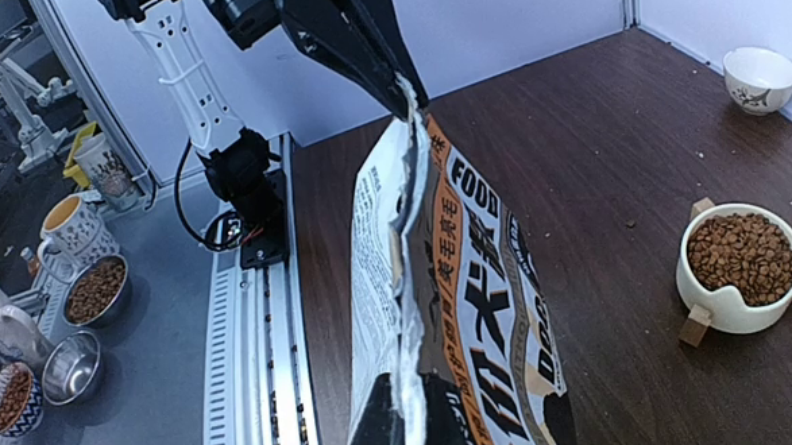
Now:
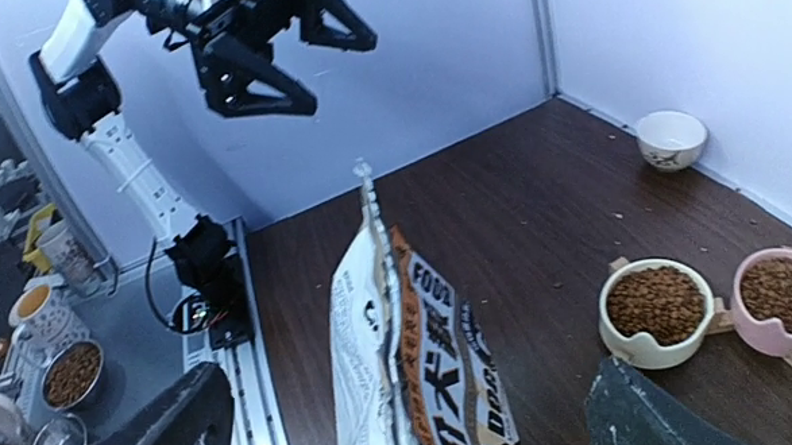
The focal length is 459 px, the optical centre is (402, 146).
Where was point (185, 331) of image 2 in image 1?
[217, 248]
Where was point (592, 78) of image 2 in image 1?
[675, 9]
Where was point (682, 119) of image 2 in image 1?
[771, 57]
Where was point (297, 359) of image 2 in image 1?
[332, 284]
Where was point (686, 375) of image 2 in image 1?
[766, 345]
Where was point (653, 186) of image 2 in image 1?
[739, 128]
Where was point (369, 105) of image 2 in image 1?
[433, 18]
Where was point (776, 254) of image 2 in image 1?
out of view
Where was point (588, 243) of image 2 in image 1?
[667, 181]
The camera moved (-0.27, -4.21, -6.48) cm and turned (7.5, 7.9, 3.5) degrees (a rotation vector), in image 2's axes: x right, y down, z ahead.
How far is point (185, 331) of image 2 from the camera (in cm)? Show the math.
Match in image 1: (217, 248)
Lens distortion: too large to triangulate
Depth: about 61.0 cm
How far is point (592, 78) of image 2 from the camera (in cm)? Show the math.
Match in image 1: (675, 9)
Lens distortion: too large to triangulate
Depth: about 86.3 cm
